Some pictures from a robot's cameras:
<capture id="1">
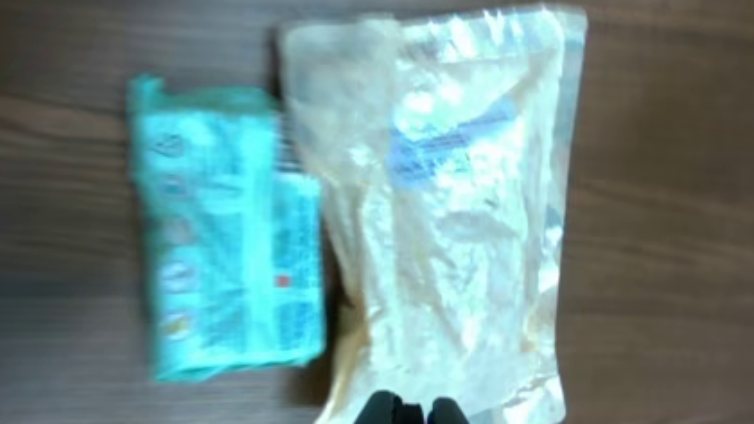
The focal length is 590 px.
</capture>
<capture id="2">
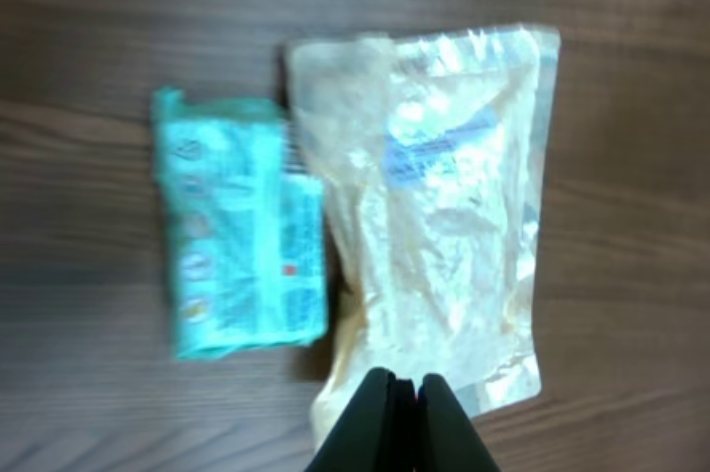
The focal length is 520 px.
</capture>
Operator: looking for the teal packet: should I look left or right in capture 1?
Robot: left
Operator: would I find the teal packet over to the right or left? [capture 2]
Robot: left
